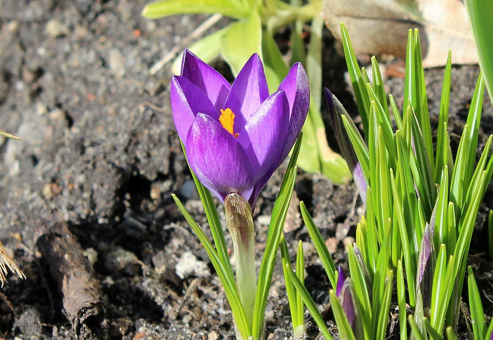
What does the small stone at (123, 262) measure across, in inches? 0.4 inches
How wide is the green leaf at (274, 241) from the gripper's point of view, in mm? 4 millimeters
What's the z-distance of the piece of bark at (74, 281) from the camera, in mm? 279 millimeters
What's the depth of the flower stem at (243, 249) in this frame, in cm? 23.9 centimeters
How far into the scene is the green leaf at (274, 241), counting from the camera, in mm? 234 millimeters
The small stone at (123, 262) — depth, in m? 0.309 meters
